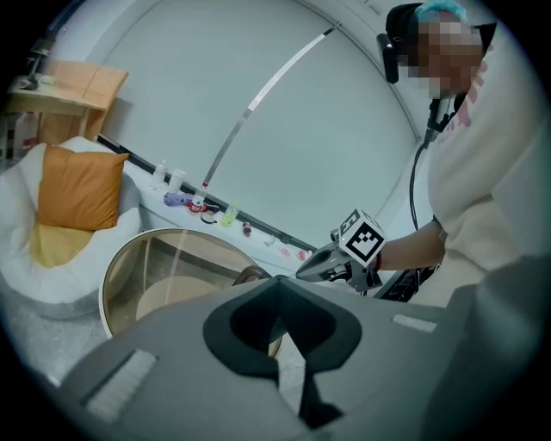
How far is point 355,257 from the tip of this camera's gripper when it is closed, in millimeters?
151

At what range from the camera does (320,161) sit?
3.242 ft

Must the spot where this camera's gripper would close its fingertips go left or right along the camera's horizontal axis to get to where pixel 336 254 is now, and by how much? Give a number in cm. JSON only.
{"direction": "right", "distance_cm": 10.7}

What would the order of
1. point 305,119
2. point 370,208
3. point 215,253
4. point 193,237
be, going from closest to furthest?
point 193,237
point 215,253
point 305,119
point 370,208

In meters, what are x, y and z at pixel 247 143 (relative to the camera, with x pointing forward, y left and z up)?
(0.830, 0.206, 0.514)

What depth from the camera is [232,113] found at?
0.73m

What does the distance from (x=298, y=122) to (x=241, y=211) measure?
80.9cm

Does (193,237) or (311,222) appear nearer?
(193,237)

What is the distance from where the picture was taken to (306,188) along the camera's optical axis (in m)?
1.05

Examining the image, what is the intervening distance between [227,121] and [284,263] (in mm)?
1152

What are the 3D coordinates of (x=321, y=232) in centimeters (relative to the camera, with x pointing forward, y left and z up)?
(127.9, -45.3, -16.6)

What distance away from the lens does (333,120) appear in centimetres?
87.3

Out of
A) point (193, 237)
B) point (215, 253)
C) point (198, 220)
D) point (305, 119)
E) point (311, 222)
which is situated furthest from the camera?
point (311, 222)

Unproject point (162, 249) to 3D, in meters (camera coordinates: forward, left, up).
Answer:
(0.464, 0.515, -0.147)

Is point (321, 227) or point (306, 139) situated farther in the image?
point (321, 227)

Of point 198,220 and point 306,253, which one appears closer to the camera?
point 198,220

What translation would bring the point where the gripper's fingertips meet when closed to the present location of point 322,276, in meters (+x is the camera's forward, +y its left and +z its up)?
(0.129, -0.083, -0.066)

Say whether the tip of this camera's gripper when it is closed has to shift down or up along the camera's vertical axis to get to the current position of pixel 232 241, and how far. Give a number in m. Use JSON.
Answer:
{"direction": "down", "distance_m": 0.116}

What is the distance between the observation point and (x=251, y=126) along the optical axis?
2.591 ft

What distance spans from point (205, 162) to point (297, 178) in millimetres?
699

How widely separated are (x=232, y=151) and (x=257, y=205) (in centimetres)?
44.6

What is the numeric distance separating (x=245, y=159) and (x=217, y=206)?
0.40 meters

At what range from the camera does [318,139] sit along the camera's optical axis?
3.005 feet

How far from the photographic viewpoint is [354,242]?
7.61 inches

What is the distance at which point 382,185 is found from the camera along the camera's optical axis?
49.45 inches

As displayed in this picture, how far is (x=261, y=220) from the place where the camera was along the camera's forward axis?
42.27 inches

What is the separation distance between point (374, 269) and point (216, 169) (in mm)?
996
